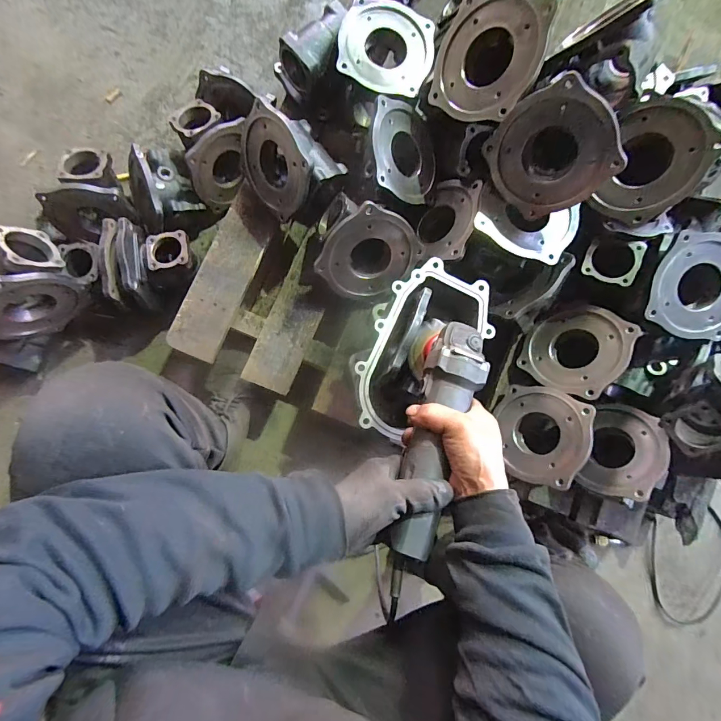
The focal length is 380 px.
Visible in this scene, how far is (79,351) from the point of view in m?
0.76

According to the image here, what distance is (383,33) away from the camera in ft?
2.08

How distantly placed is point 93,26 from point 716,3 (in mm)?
1522

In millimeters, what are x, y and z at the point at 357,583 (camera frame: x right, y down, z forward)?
(-7, 453, 771)

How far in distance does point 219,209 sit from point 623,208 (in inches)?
28.52

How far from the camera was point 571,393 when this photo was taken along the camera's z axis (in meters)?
0.64

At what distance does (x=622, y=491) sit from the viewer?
0.64m

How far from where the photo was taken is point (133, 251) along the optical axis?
0.64 metres

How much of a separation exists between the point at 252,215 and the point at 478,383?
518 millimetres

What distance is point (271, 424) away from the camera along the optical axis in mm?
788

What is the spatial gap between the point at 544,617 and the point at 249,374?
523 millimetres

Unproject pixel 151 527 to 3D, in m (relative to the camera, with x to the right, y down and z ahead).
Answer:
(-0.150, 0.120, 0.267)

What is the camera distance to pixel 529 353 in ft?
2.31

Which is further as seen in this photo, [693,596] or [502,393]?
[693,596]

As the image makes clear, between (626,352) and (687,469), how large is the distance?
0.30 meters

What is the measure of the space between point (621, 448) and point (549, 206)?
16.49 inches

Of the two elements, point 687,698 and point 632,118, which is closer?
point 632,118

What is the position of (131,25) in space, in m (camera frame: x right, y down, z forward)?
(-0.496, -0.723, 0.799)

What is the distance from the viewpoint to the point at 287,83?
0.69 m

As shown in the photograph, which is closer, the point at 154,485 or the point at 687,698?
the point at 154,485

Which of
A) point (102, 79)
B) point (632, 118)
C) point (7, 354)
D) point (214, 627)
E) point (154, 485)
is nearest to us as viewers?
point (154, 485)

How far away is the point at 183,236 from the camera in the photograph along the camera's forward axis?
2.195ft

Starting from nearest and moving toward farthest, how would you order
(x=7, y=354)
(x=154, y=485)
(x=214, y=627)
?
(x=154, y=485) → (x=214, y=627) → (x=7, y=354)
